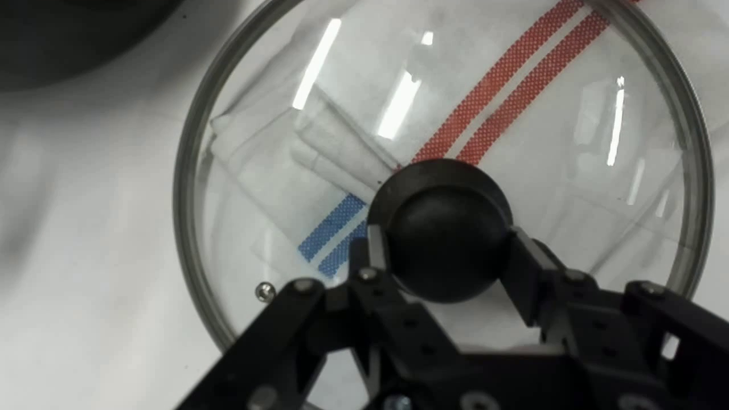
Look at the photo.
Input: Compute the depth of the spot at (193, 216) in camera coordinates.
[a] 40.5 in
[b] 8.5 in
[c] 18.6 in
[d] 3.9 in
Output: b
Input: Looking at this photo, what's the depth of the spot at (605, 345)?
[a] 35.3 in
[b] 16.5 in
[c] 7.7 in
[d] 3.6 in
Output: d
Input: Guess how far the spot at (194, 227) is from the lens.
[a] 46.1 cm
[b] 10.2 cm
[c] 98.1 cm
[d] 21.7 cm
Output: d
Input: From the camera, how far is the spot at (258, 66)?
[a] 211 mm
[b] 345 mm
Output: a
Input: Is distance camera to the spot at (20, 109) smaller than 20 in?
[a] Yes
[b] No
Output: a
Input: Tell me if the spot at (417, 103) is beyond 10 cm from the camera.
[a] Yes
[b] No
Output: a
